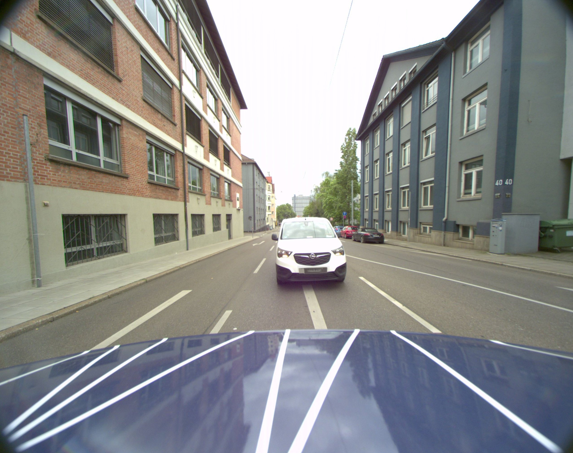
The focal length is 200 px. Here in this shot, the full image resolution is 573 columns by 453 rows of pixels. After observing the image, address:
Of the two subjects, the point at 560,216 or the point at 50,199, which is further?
the point at 560,216

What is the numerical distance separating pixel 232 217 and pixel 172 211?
12.3 meters

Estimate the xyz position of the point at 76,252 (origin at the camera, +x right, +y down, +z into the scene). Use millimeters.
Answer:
(-6637, 807, 6527)

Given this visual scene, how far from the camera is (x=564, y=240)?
867 centimetres

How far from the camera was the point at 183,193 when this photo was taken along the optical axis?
12.7 meters

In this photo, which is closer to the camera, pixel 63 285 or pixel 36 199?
pixel 36 199

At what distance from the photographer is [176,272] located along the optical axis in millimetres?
7743

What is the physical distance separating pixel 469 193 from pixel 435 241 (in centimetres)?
370

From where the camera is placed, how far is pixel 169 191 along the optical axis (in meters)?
11.3

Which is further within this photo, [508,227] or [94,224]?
[508,227]

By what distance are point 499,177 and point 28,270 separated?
58.5ft

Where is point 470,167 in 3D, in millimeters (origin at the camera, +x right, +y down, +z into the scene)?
(11943, -3796, 13210)

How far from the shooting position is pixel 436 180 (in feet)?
46.3

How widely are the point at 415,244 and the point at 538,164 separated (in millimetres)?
7833

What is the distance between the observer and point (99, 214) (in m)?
7.04

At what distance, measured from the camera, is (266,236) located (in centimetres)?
3171

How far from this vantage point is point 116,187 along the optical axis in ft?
25.6

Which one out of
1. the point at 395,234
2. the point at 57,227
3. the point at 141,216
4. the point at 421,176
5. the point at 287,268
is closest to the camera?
the point at 287,268

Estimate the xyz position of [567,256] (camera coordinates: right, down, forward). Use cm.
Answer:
(1216, 129, 873)

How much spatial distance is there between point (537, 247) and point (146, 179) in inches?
716

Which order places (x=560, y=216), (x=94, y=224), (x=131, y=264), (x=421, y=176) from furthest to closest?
(x=421, y=176) > (x=560, y=216) > (x=131, y=264) > (x=94, y=224)

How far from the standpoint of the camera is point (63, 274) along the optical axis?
19.6 feet

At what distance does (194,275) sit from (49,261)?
12.1ft
